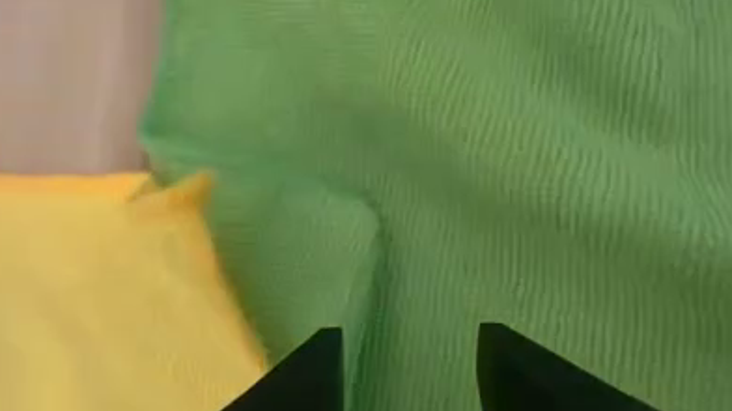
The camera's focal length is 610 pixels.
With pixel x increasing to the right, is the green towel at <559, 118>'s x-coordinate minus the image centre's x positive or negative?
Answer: Positive.
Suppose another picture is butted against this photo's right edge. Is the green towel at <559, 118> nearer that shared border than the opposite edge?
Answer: Yes.
